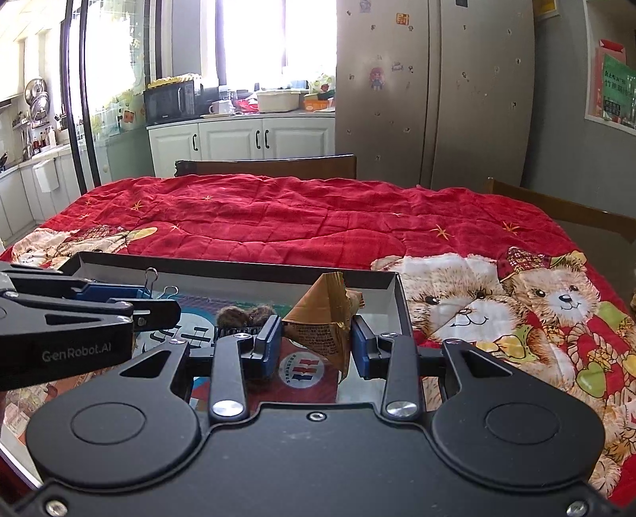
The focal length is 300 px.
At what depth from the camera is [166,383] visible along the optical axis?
6.1cm

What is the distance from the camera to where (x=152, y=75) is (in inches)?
69.43

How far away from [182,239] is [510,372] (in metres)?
0.354

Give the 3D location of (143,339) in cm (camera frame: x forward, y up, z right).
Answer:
(19.6, -6.9, -13.5)

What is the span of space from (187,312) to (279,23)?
87.56 inches

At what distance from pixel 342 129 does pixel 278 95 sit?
663 millimetres

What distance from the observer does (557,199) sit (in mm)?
518

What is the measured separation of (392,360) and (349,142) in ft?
4.210

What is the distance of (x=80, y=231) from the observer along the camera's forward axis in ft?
1.194

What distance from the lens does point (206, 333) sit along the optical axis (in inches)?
8.08

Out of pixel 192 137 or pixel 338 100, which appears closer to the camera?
pixel 338 100

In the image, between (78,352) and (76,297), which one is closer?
(78,352)

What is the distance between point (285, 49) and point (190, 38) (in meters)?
0.783

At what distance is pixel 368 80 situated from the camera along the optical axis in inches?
42.98

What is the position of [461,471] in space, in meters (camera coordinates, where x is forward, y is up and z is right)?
(0.036, -0.038, 0.025)

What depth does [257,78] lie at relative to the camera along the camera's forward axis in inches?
75.09

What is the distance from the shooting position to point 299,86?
1.781m

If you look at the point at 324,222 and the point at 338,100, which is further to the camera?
the point at 338,100

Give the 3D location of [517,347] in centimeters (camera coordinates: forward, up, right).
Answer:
(18.6, -7.7, 16.0)

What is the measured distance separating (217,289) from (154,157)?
2.093 meters

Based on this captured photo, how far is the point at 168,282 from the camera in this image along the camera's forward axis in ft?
0.784

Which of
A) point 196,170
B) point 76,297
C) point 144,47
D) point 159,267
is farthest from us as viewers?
point 144,47

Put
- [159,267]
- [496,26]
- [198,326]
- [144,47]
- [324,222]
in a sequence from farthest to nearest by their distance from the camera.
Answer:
[144,47]
[496,26]
[324,222]
[159,267]
[198,326]
